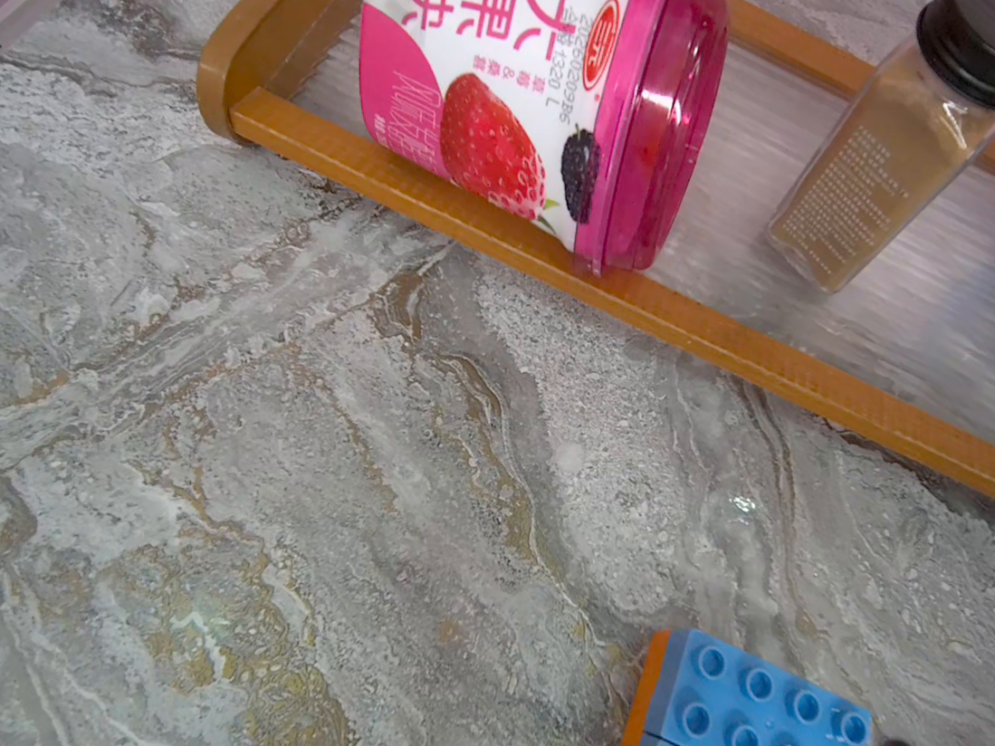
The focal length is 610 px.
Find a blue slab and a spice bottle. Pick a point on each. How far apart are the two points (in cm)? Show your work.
Blue slab: pixel (735, 711), depth ~ 18.4 cm
Spice bottle: pixel (989, 46), depth ~ 17.4 cm
Gap across the image ~ 19.5 cm
Depth gap = 18.4 - 17.4 = 1.0 cm
Distance = sqrt(gap across the image**2 + depth gap**2) = sqrt(19.5**2 + 1.0**2) = 19.5 cm
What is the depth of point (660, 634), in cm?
21.9
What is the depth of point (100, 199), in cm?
23.6
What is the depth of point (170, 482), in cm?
21.0
